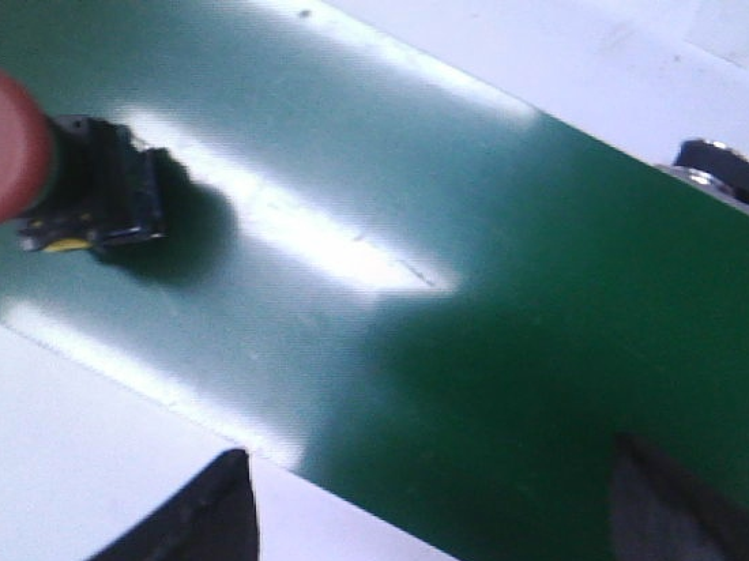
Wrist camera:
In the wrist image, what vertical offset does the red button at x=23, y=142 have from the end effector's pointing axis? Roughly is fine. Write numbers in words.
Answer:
Six centimetres up
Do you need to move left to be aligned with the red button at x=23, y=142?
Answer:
Yes
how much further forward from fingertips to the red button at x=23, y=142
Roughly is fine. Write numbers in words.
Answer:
One centimetre
